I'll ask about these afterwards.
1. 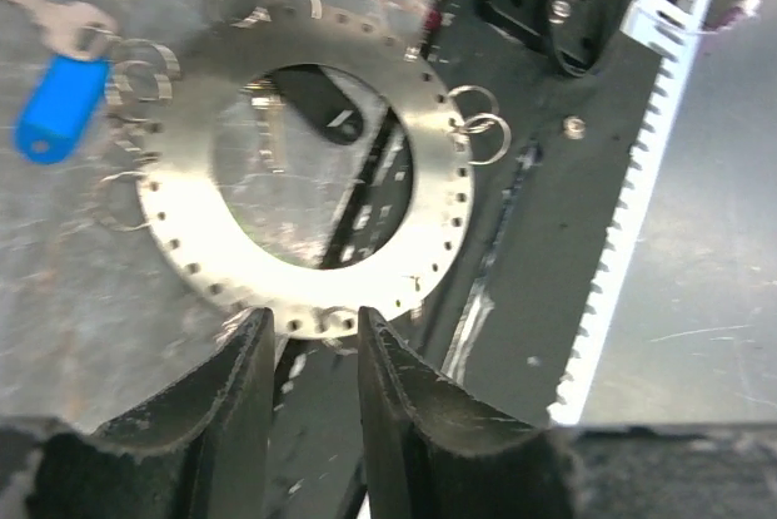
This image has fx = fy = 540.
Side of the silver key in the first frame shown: left.
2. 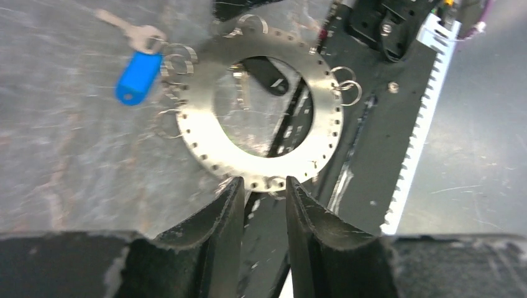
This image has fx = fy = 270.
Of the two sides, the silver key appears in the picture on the left.
